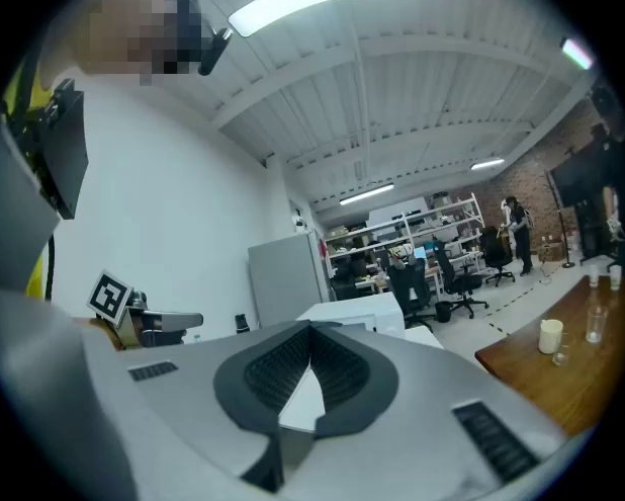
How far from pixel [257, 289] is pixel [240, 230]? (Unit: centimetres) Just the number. 55
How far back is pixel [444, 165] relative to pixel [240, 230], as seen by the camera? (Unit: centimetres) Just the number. 153
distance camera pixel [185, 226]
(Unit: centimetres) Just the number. 79
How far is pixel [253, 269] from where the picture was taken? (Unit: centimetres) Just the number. 112
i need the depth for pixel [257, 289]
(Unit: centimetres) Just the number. 111
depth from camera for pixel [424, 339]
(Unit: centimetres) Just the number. 60
